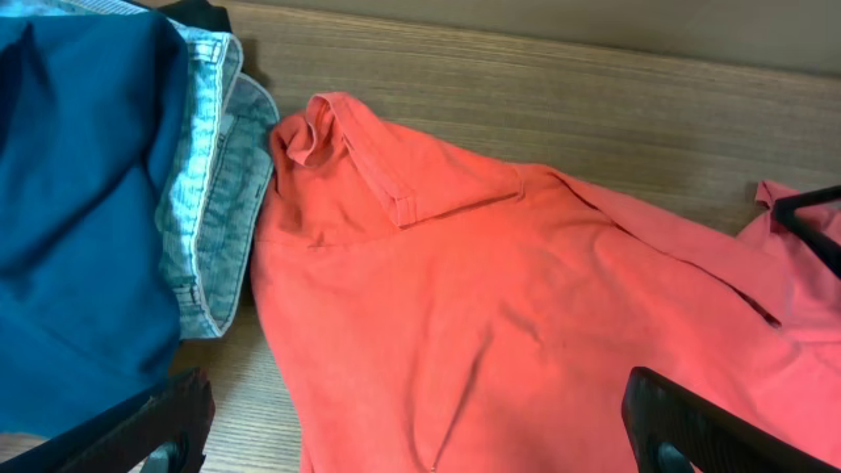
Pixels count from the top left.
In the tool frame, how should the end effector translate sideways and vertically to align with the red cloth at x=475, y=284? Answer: right by 4.1 cm, then down by 10.1 cm
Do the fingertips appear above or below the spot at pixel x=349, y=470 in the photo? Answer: above
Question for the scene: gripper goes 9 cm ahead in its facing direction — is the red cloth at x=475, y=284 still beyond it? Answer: yes
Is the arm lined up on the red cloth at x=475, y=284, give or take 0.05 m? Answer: no
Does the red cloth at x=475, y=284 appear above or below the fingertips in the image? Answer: above
